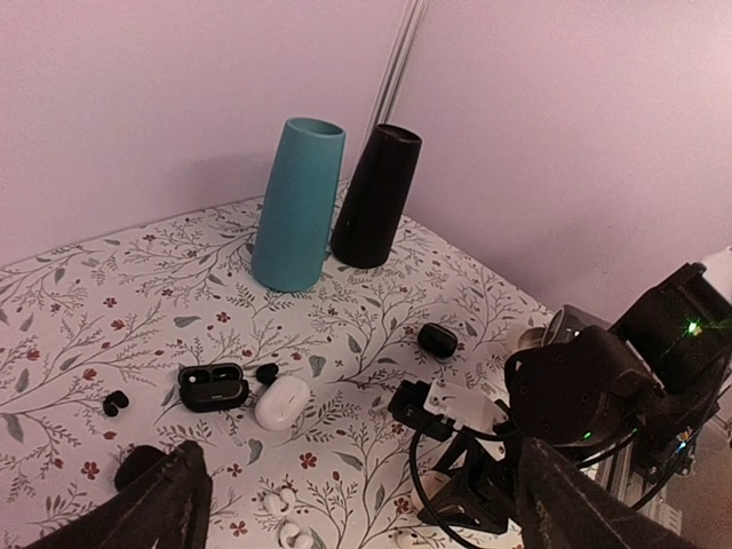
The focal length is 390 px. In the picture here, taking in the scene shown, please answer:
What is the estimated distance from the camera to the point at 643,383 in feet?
0.571

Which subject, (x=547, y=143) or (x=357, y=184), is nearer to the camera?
(x=357, y=184)

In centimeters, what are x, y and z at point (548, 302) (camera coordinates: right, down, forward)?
(37.6, 6.8, 72.9)

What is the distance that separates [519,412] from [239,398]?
0.253m

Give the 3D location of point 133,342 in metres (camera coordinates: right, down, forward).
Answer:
(-0.247, 0.079, 0.367)

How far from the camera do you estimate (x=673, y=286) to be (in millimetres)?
209

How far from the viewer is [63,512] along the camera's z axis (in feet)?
0.668

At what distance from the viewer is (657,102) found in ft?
1.615

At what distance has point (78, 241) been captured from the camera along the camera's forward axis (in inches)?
17.92

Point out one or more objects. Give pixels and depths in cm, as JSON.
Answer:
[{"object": "open black case", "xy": [212, 388], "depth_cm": 33.0}]

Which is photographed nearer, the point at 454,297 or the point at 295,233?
the point at 295,233

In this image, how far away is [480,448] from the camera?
26.6 cm

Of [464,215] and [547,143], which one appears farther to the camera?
[464,215]

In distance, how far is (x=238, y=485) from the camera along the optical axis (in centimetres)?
28.6

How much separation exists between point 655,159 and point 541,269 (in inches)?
12.30

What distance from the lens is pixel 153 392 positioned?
33.0cm

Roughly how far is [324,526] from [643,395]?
262 mm

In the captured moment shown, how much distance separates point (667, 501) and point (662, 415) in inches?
14.61
